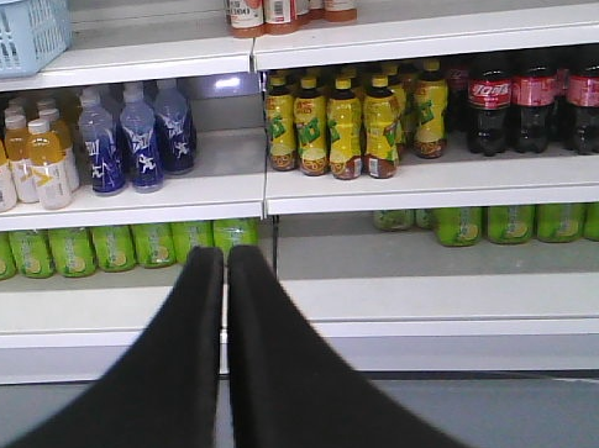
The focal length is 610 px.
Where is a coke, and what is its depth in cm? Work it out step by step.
Location: (535, 72)
Edge pixels: (512, 98), (553, 102)
Span in the image = √((553 - 512)² + (102 - 98)²) = 41 px
Real span ≈ 7.8 cm
Distance from the camera = focal length × real span / span in the image = 610 × 7.8 / 41 = 116.0 cm
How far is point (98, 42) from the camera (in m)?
1.18
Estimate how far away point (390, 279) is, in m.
1.20
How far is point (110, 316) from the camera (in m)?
1.21
